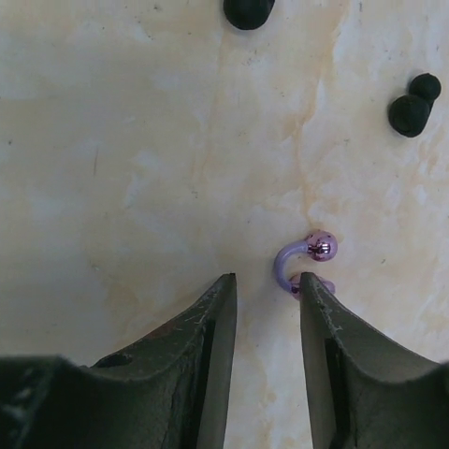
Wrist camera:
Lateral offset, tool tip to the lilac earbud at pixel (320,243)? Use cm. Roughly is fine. 2cm to the right.
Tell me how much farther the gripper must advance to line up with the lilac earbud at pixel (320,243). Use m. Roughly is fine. 0.02m.
